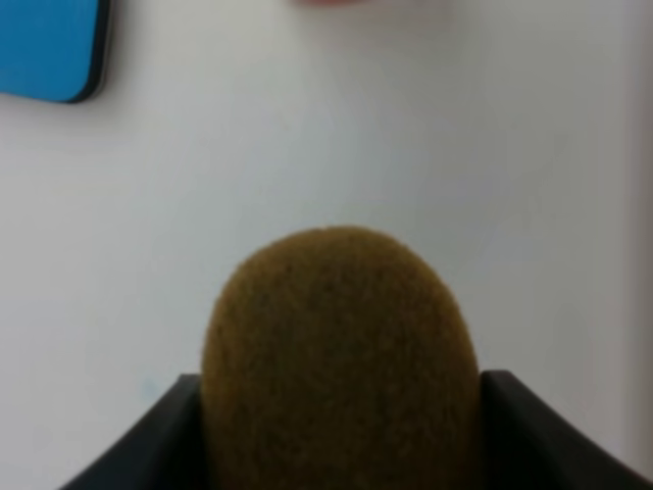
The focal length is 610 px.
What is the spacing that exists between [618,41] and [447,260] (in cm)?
8.9

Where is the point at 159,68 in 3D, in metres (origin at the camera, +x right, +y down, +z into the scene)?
(-0.050, -0.055, 0.187)

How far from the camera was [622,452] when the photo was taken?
9.89 inches

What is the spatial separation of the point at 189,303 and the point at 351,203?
0.214 ft

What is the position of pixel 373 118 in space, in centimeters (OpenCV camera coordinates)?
(1.5, -4.2, 19.9)

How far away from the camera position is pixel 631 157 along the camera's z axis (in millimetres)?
213

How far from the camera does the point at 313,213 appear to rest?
20.6 centimetres

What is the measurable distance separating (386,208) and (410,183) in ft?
0.039

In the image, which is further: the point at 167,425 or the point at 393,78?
the point at 393,78

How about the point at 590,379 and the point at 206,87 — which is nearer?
the point at 206,87

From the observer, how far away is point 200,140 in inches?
7.68

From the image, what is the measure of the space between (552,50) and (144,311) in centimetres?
15.9

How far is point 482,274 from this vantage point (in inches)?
8.64

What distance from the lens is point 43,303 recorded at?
20.6 cm

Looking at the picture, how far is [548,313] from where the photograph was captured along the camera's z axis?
0.228m

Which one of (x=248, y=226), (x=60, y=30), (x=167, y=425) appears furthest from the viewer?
(x=248, y=226)

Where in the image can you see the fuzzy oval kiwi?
(340, 357)

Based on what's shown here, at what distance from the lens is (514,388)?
0.099 metres
